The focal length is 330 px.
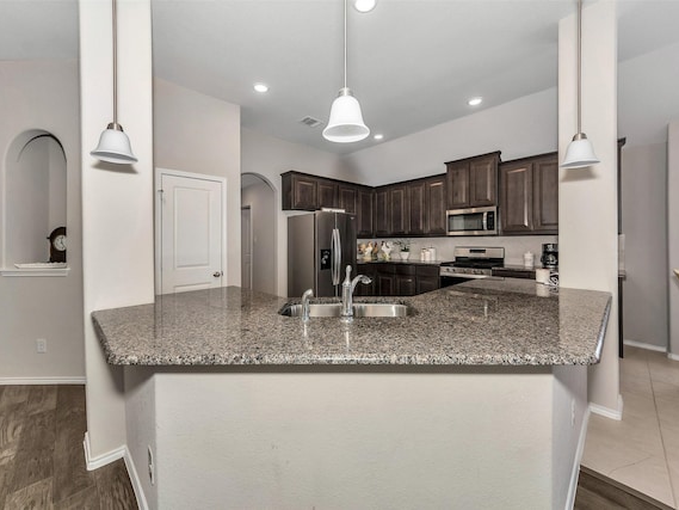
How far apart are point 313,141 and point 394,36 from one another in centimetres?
284

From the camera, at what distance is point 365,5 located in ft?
7.70

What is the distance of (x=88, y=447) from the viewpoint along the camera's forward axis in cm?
184

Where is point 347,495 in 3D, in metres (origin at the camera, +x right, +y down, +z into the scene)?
(0.03, 0.89, 1.22)

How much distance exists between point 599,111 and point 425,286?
9.50 ft

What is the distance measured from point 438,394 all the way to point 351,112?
4.74ft

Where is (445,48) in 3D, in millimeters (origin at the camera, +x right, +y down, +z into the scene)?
(946, -1838, 2921)

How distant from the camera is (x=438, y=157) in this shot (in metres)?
5.11

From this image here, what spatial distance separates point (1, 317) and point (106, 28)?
9.49 ft

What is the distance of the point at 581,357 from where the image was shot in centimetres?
101

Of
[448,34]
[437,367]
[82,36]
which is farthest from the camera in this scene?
[448,34]

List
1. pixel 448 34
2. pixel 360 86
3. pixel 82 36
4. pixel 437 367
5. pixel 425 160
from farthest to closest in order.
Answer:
pixel 425 160 → pixel 360 86 → pixel 448 34 → pixel 82 36 → pixel 437 367

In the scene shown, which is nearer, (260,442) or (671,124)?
(260,442)

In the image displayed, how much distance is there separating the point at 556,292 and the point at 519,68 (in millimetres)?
2383

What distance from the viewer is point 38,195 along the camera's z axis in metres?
3.42

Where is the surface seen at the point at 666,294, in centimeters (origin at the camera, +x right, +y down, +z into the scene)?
(342, 41, 344)

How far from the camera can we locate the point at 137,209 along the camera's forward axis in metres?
1.94

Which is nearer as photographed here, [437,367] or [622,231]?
[437,367]

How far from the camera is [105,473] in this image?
70.1 inches

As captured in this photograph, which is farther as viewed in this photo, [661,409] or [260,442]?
[661,409]

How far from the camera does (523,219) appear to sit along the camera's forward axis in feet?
12.7

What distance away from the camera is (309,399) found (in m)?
1.20

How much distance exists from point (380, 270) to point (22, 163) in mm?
4546
